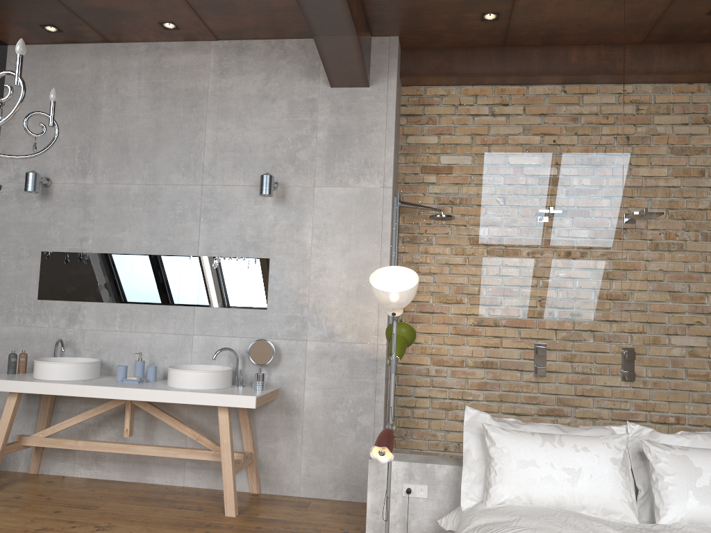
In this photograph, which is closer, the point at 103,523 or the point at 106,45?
the point at 103,523

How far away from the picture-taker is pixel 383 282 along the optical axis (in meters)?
3.36

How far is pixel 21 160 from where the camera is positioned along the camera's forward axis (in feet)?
16.1

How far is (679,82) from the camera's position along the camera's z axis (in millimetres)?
3614

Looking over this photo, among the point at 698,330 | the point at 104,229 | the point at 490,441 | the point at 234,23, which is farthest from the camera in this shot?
the point at 104,229

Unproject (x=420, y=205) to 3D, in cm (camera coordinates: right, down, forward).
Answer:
(40, -37, 377)

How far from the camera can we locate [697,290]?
351 cm

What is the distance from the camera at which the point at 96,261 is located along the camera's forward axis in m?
4.73

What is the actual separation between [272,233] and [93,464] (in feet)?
7.19

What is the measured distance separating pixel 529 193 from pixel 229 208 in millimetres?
2192

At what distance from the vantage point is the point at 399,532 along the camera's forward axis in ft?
11.3

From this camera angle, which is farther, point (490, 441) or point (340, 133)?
point (340, 133)

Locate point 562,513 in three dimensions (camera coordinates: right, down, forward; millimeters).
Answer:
(946, 1133, 2819)

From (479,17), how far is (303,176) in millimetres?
1630

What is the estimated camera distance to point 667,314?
3521 millimetres

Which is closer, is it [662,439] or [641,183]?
[662,439]

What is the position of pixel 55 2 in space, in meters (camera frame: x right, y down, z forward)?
(-2.07, -1.82, 4.25)

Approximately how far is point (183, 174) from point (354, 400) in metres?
2.13

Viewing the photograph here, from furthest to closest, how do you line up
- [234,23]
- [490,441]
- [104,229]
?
[104,229] → [234,23] → [490,441]

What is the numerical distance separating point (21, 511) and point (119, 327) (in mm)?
1388

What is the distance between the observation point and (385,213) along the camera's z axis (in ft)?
12.5

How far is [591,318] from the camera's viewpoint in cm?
358

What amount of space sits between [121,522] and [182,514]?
1.22 ft
